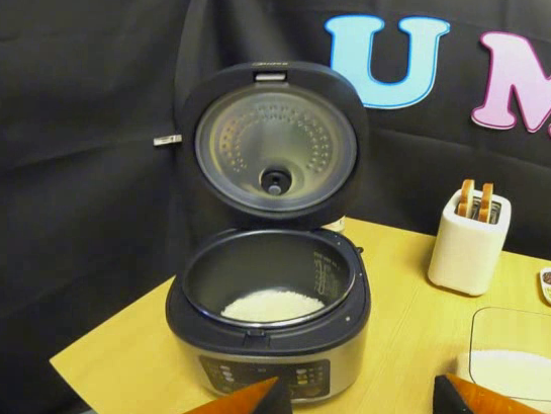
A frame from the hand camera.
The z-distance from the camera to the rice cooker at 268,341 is 27.4 cm.
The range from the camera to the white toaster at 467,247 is 47.1 cm.
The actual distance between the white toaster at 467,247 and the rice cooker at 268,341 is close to 39.2 cm.
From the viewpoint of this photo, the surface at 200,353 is 28.1 cm away.
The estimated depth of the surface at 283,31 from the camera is 84.5 cm.
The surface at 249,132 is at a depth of 40.1 cm.
